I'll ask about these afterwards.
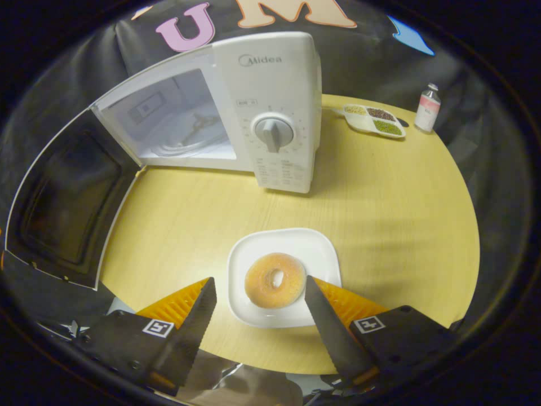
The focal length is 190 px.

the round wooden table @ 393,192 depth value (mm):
249
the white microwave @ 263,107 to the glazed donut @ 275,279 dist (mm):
213
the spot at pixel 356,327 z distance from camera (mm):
63
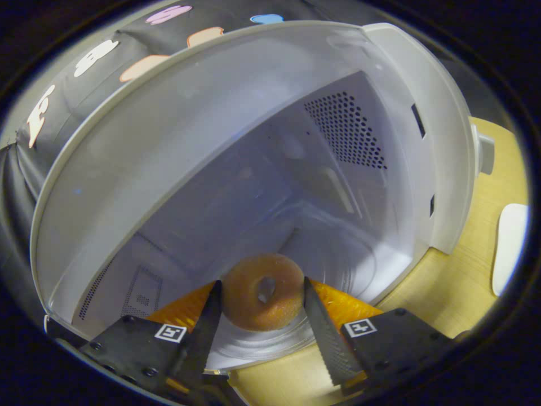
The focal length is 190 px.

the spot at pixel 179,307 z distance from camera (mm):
81
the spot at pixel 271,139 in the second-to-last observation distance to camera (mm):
174
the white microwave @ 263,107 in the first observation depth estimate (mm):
148
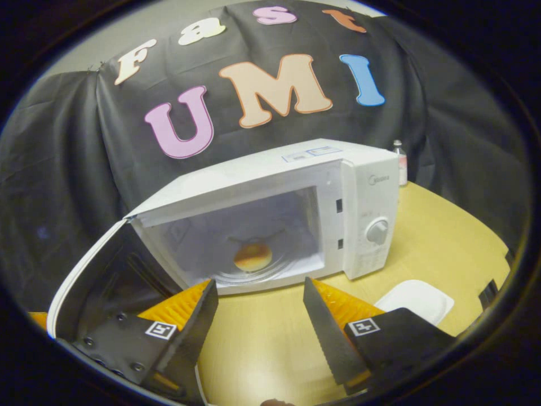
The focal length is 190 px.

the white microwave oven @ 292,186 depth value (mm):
228
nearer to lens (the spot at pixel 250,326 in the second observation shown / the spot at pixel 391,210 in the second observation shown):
spot at pixel 250,326 in the second observation shown
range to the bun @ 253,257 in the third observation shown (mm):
362
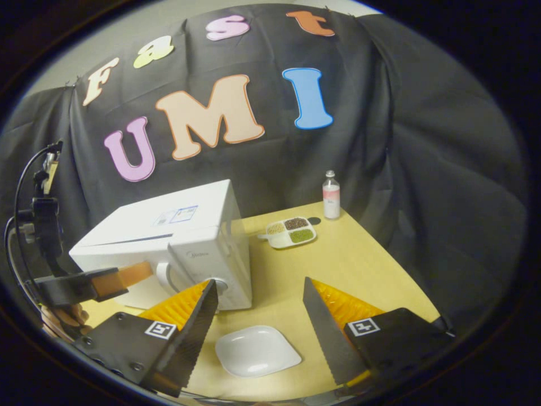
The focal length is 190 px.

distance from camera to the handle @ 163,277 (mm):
222
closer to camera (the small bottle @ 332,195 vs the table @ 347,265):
table
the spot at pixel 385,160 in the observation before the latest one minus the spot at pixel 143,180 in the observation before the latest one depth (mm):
-460
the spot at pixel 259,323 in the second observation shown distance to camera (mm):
101
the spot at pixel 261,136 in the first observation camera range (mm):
180
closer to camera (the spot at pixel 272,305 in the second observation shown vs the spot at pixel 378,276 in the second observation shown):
spot at pixel 272,305 in the second observation shown
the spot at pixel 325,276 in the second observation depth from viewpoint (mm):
170
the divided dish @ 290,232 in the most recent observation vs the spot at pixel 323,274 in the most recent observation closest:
spot at pixel 323,274 in the most recent observation
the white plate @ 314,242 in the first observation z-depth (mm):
223
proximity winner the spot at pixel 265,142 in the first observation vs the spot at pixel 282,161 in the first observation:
spot at pixel 265,142 in the first observation
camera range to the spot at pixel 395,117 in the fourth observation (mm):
555
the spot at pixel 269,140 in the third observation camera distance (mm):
612
